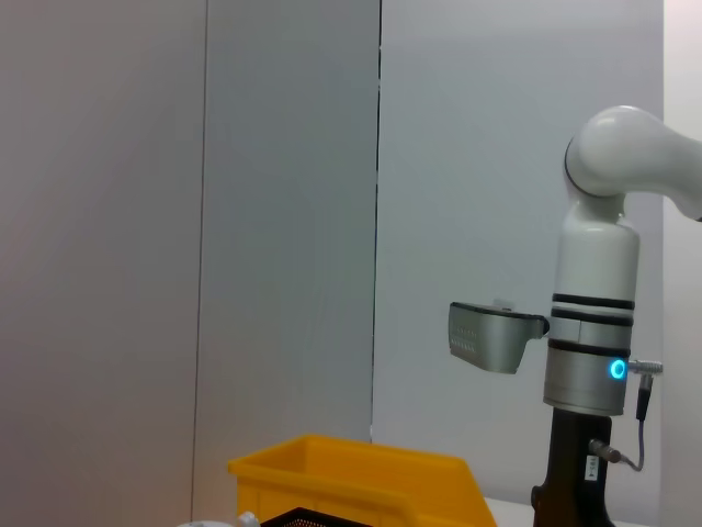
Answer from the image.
Please tell me the depth of the surface at x=342, y=222 as seen from the camera. Use mm. Leave out the unit. -> 936
Find which of the surface at x=371, y=384 and the surface at x=693, y=369 lies farther from the camera. -> surface at x=693, y=369
In this picture, how far from the camera is the surface at x=304, y=112 (mm)? Leave out the unit. -> 844
Which one is more in the foreground, the surface at x=460, y=425 or the surface at x=230, y=311? -> surface at x=230, y=311
Next, the distance between the surface at x=230, y=311 and the surface at x=693, y=369. Use mm. Leave out the unit. -> 908
Estimate depth: the surface at x=293, y=188. Use mm. Leave out the unit. -> 822
